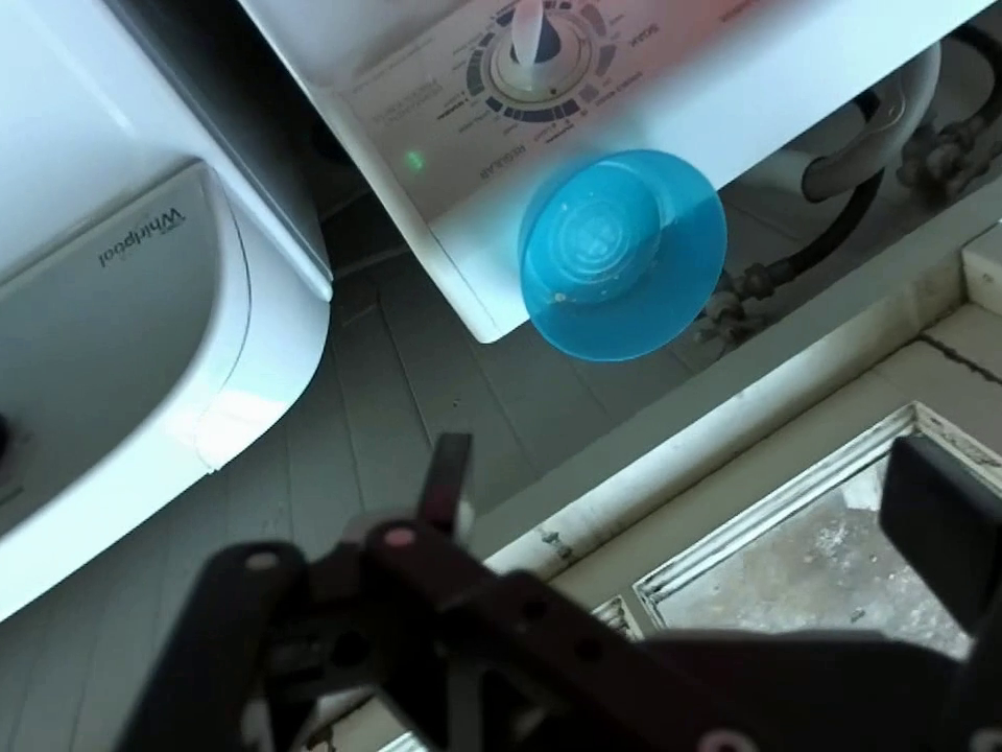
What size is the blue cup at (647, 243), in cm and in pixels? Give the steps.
True size ~ 12.0 cm
Endpoints: (526, 304), (721, 207)
Size in the image = sqrt((721 - 526)**2 + (304 - 207)**2) = 218 px
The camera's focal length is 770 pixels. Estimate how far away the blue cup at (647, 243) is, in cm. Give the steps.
Distance = focal length * true size / size in the image = 770 * 12.0 / 218 = 42.4 cm
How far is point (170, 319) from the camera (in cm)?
47.2
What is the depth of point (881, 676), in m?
0.090
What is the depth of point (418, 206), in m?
0.456
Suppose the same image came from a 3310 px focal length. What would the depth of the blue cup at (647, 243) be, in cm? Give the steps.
Distance = focal length * true size / size in the image = 3310 * 12.0 / 218 = 182.2 cm
